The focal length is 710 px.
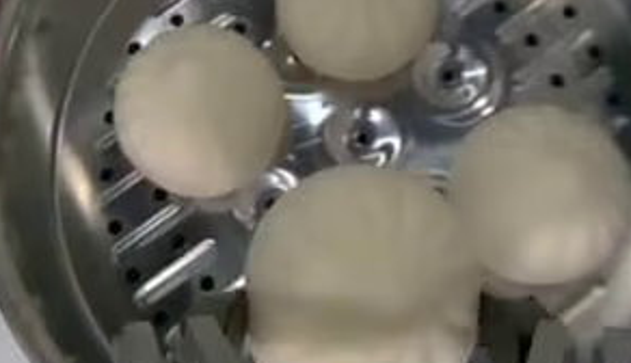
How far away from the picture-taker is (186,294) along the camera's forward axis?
0.315 metres

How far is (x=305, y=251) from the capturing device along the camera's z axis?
0.759ft

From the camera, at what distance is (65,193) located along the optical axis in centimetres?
32.0

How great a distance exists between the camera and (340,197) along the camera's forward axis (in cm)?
23.6

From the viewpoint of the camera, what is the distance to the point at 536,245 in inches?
10.82

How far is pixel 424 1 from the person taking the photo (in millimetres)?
307

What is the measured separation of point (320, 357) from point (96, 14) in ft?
0.690

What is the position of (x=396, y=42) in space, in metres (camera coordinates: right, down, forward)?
(0.036, -0.061, 0.308)

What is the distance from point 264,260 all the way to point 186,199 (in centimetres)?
9.9

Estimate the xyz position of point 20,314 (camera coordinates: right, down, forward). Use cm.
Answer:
(-9.9, 4.4, 24.1)

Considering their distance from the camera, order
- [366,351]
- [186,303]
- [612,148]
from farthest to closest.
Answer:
[186,303], [612,148], [366,351]

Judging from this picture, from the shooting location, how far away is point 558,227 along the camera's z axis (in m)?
0.269

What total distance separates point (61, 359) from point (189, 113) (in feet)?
0.338

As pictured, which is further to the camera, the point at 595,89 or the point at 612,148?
the point at 595,89

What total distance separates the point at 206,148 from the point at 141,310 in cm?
8.0

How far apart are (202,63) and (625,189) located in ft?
0.577

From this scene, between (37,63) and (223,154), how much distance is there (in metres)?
0.093

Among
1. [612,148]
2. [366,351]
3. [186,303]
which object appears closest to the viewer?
[366,351]

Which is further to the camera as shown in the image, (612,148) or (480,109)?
(480,109)

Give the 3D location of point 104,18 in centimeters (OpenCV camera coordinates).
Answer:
(-10.5, -8.1, 34.9)

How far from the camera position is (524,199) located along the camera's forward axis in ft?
0.895

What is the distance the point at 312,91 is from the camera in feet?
1.096

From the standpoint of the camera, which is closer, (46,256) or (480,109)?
(46,256)
